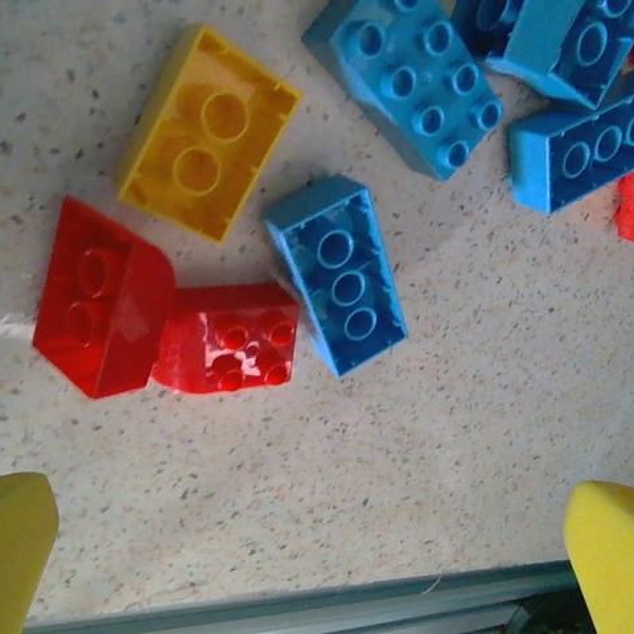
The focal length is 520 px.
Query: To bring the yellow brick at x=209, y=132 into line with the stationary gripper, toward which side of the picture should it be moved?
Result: right
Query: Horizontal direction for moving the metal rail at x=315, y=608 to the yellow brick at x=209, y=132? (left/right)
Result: left
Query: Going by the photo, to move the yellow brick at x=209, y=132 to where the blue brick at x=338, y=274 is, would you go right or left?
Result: right
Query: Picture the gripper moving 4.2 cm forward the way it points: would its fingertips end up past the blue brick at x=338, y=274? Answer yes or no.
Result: no
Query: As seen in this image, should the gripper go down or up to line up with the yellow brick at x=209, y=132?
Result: up
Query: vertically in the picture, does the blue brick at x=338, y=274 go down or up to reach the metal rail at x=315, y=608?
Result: down
